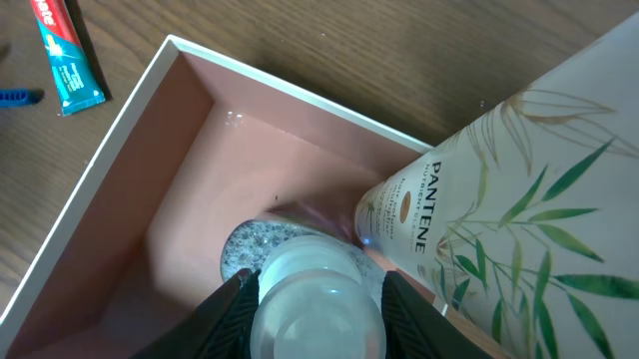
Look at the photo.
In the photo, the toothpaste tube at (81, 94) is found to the left of the gripper.
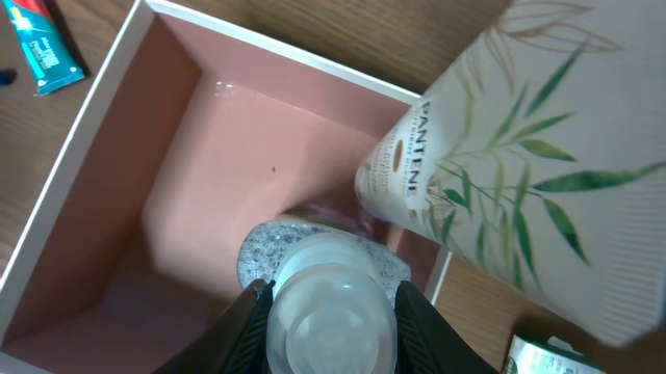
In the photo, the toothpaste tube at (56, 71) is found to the left of the gripper.
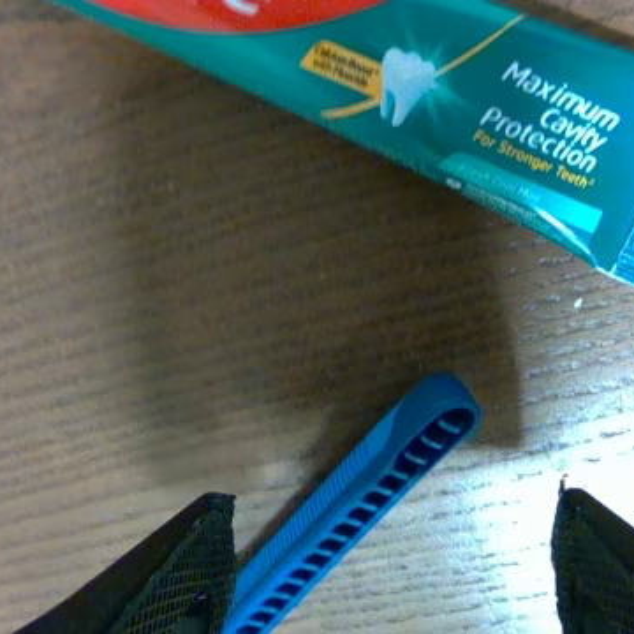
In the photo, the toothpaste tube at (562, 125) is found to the right of the gripper.
